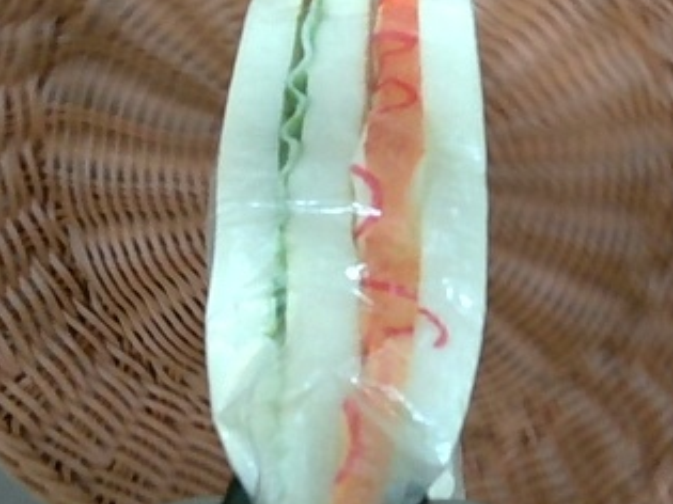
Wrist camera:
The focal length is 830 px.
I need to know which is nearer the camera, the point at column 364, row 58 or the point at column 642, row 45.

the point at column 364, row 58

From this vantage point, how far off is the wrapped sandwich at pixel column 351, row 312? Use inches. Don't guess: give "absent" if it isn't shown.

5.3 inches

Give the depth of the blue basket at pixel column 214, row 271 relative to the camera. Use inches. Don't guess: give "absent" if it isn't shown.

absent

